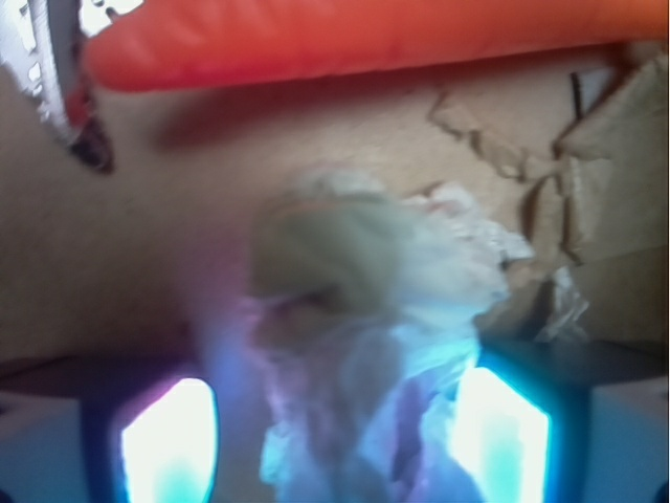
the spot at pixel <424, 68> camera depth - 58 mm.
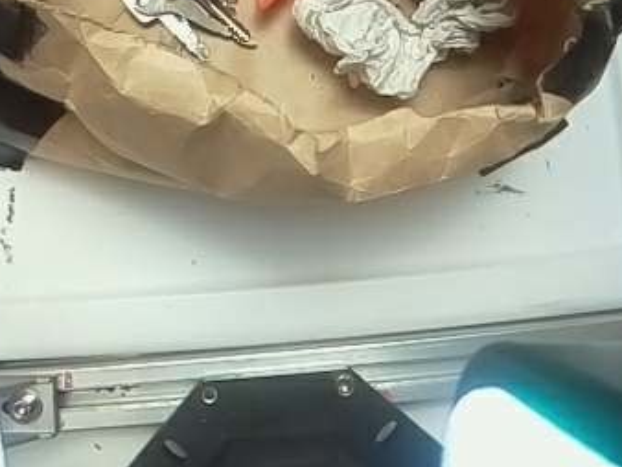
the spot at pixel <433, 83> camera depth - 292 mm.
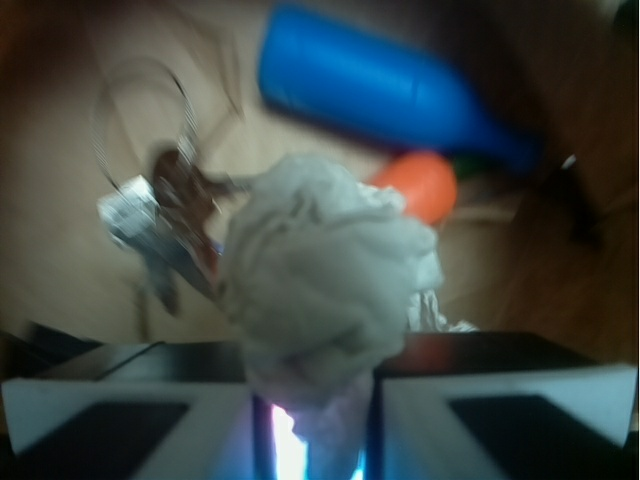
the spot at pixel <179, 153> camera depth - 135 mm.
